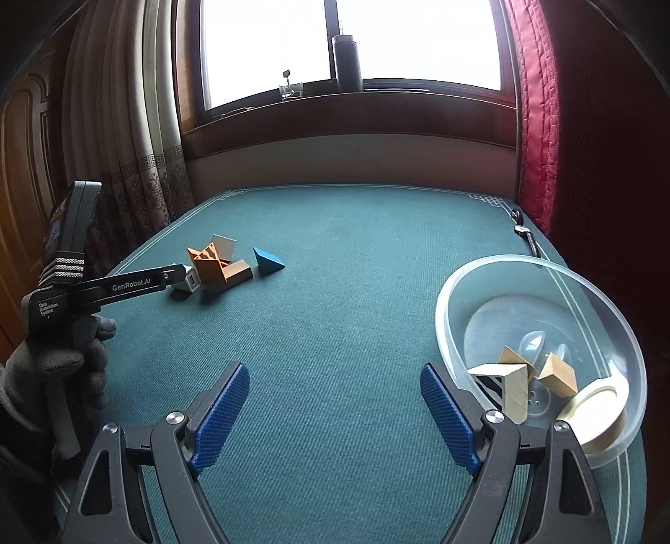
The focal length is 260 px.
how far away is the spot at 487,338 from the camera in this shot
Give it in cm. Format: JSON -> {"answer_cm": 19.5}
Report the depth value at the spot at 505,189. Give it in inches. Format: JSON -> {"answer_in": 19.8}
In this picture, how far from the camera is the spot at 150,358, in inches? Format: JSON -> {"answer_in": 8.0}
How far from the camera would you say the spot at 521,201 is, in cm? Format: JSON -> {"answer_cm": 43.3}
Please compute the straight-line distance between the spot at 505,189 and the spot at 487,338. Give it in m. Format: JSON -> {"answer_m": 0.516}
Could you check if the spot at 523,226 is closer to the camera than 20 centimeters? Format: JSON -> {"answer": false}
